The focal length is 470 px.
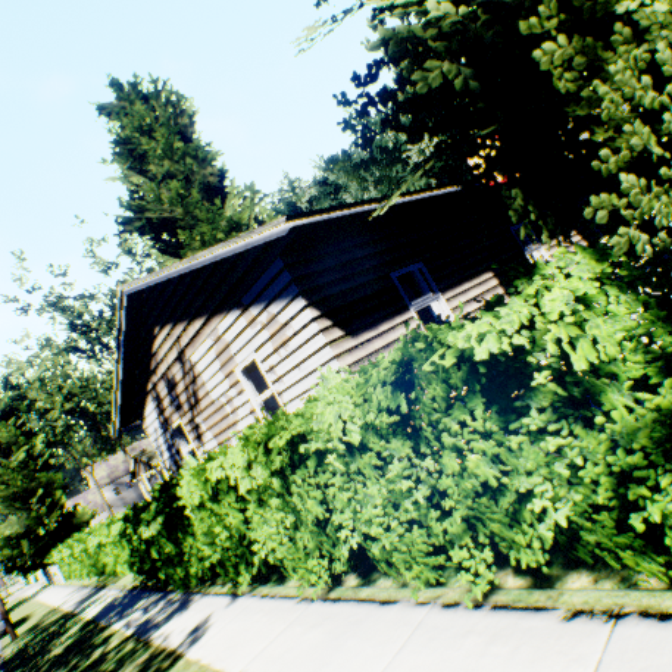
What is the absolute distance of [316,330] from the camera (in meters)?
7.50

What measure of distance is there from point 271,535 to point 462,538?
11.7ft

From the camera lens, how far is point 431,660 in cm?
368

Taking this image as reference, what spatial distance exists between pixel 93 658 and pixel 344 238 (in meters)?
9.19

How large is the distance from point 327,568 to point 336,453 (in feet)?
7.21

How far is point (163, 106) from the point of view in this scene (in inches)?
867

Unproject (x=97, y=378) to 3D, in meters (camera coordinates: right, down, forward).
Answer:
(-32.03, 5.53, 66.39)

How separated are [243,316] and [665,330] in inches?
287

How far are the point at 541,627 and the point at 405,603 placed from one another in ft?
5.52

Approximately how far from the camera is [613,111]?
1372mm

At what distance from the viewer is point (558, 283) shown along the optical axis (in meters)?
2.80

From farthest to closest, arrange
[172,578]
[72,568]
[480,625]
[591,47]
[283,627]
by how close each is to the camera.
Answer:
[72,568], [172,578], [283,627], [480,625], [591,47]

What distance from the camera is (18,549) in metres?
37.3

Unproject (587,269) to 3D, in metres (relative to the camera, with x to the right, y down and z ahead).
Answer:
(1.56, -0.42, 2.81)

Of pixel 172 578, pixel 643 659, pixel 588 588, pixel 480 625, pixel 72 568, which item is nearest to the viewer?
pixel 643 659

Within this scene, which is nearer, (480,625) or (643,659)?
(643,659)

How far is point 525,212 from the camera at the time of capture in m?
3.50

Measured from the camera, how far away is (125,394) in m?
14.7

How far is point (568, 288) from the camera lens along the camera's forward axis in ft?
9.45

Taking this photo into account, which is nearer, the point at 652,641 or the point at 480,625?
the point at 652,641

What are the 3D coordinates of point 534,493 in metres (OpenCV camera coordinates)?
(1.47, 1.15, 3.45)

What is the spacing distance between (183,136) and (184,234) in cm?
654

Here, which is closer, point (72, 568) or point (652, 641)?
point (652, 641)
